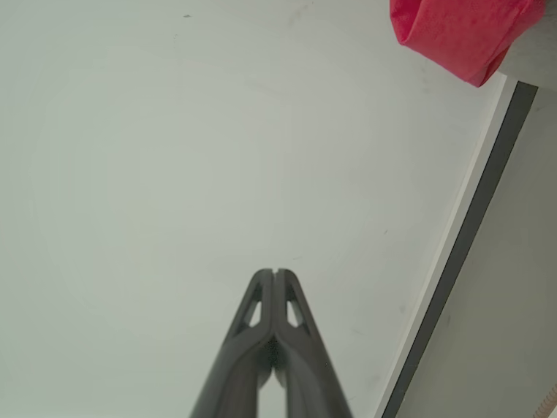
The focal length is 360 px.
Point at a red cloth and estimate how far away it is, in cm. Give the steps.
Pixel: (463, 6)
Opposite edges: (393, 25), (530, 25)
Size in pixels = 530 - 393 = 137 px
Physical size: about 7.4 cm
Distance = focal length * physical size / size in pixels = 360 * 7.4 / 137 = 19.4 cm
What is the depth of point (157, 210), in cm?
67.5
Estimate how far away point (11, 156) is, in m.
0.603
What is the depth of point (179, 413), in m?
0.980
